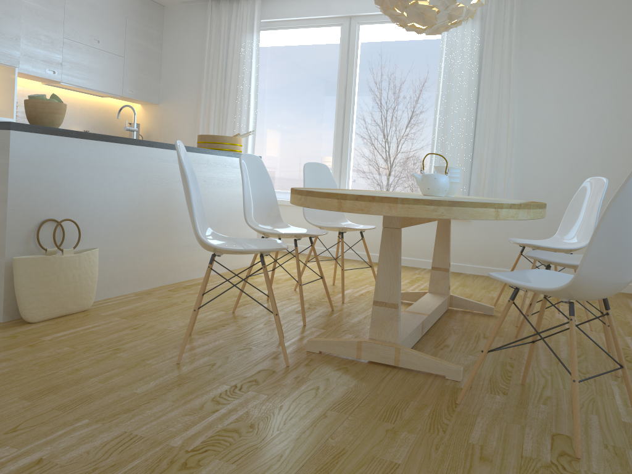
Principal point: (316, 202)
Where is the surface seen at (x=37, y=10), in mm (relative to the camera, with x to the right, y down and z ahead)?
(-2494, -1716, 4889)

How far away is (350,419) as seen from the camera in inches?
69.5

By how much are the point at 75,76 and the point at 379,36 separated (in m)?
3.02

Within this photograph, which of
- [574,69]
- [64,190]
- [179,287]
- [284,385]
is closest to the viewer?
[284,385]

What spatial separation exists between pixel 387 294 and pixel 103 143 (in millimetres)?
1831

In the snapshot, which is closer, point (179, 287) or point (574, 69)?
point (179, 287)

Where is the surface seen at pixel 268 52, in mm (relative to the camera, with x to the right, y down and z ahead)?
(-517, -1640, 5981)

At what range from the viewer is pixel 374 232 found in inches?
214

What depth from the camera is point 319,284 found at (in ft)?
13.3

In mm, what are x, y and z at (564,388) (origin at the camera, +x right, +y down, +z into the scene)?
(993, 743, 2182)

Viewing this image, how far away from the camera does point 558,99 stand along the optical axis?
4748 mm

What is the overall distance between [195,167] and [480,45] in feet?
9.31

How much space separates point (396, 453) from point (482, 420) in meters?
0.42

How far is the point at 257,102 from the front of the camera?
5.91 metres

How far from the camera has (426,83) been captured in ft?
17.4

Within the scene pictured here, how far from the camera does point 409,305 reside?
3.53m

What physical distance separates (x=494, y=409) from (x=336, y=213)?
2.22 meters

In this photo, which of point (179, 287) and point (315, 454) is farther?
point (179, 287)

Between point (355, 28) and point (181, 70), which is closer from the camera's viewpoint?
point (355, 28)

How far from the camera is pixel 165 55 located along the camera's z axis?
21.1 feet

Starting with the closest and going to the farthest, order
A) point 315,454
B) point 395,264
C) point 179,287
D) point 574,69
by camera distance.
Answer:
point 315,454 → point 395,264 → point 179,287 → point 574,69

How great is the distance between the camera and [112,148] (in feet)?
10.3

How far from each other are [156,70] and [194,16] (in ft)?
2.49
